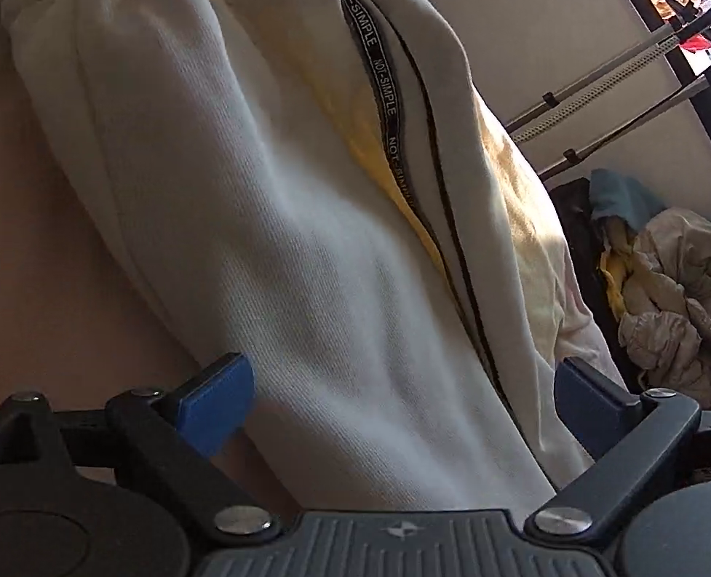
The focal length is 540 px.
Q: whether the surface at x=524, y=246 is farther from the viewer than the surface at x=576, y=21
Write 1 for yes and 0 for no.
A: 0
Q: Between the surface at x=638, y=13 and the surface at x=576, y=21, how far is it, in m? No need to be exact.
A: 0.2m.
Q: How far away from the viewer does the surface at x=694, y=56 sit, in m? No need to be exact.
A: 1.3m.
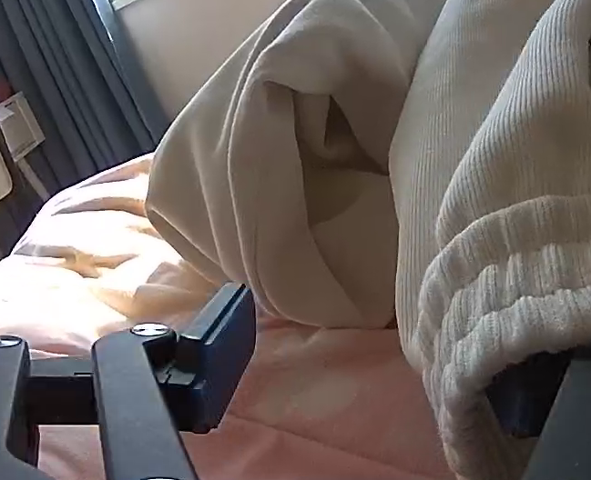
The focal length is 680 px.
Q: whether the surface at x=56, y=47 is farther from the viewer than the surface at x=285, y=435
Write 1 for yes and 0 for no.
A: 1
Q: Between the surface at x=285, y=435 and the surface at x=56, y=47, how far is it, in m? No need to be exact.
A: 1.7m.
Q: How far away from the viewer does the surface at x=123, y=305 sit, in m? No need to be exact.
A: 0.5m.
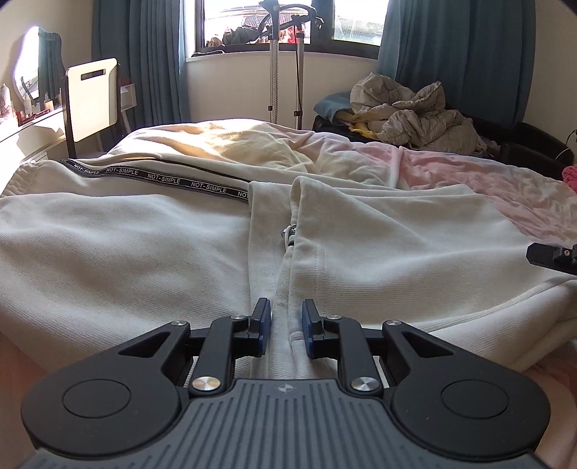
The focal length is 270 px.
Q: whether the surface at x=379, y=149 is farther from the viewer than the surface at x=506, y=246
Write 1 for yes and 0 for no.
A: 1
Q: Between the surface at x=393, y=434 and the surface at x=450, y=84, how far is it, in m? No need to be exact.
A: 1.9m.
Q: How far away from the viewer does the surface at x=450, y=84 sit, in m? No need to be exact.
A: 1.2m.
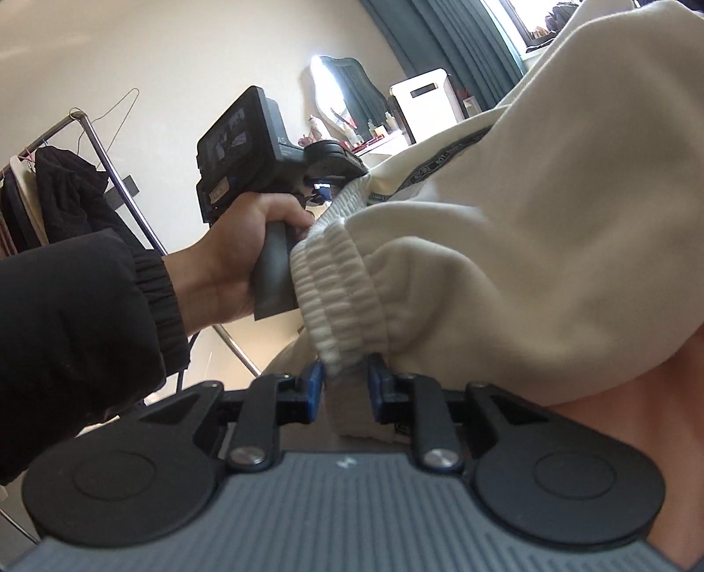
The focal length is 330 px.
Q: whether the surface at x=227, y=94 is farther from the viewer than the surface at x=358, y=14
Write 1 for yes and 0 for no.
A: 0
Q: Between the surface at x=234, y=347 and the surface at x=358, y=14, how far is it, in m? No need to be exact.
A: 1.9m.
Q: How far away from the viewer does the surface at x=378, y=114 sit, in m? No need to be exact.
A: 1.5m.
